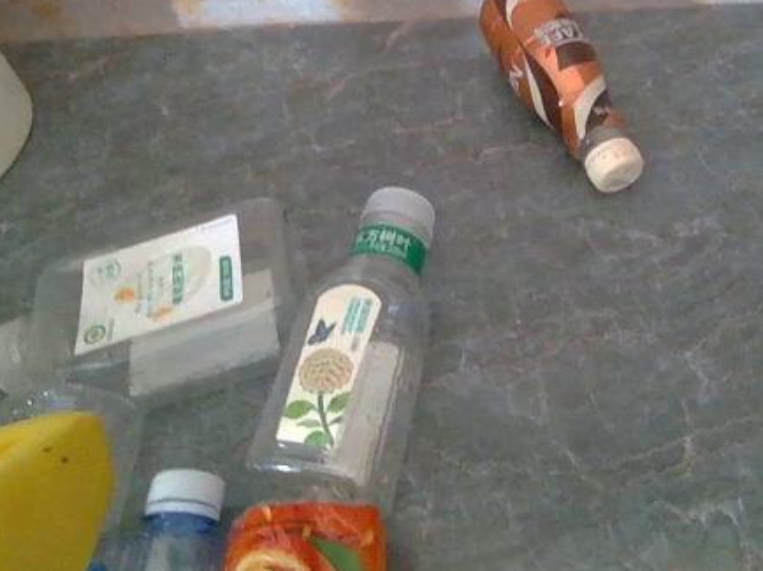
Best lateral move for the gripper to line up with the bottle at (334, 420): left.
Looking at the gripper, you'd find the colourful label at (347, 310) off to the left in this shot.
Looking at the image, the colourful label is positioned relative to the bottle in this vertical direction: up.
